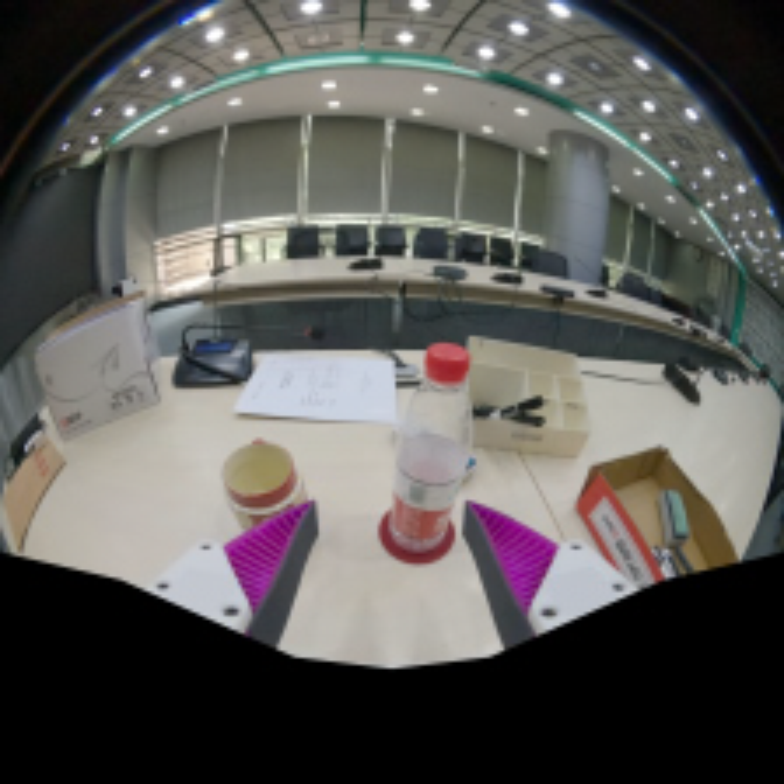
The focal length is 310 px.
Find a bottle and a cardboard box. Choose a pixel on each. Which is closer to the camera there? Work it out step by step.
Bottle: pixel (435, 439), depth ≈ 21.5 cm
Cardboard box: pixel (610, 491), depth ≈ 29.3 cm
Compare the depths: 21.5 < 29.3
Closer: bottle
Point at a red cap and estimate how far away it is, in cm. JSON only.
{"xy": [446, 362], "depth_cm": 19.9}
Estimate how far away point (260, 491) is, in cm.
25.8
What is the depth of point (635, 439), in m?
0.49
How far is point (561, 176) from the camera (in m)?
2.95
